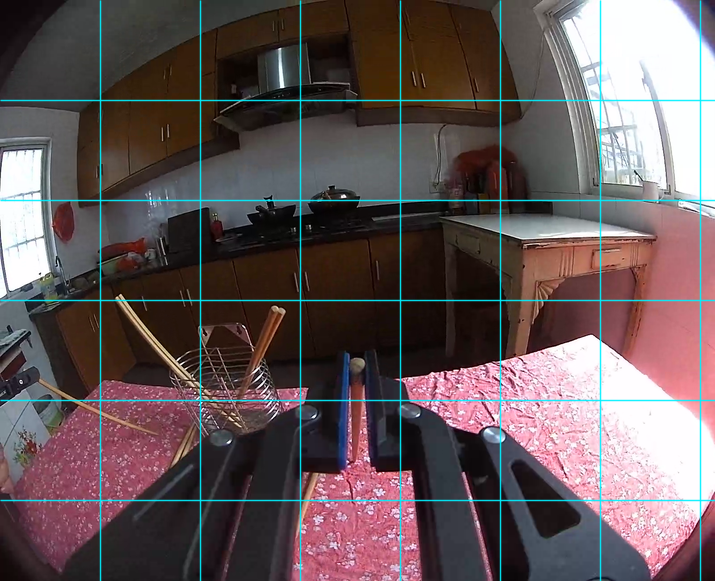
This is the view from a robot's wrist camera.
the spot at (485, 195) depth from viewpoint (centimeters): 161
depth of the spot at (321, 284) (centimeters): 144
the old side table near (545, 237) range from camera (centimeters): 59
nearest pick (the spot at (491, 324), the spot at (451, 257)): spot at (491, 324)
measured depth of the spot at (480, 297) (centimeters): 114
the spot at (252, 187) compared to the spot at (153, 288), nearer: spot at (153, 288)
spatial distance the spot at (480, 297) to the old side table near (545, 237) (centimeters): 58
